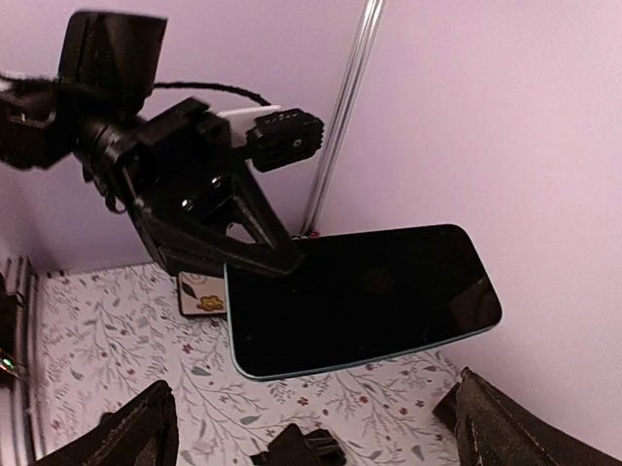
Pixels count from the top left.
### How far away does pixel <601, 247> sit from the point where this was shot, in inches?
14.6 in.

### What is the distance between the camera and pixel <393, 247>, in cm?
17.1 cm.

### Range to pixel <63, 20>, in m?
0.358 m.

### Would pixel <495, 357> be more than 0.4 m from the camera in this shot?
Yes.

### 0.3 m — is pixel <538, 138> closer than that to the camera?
No.

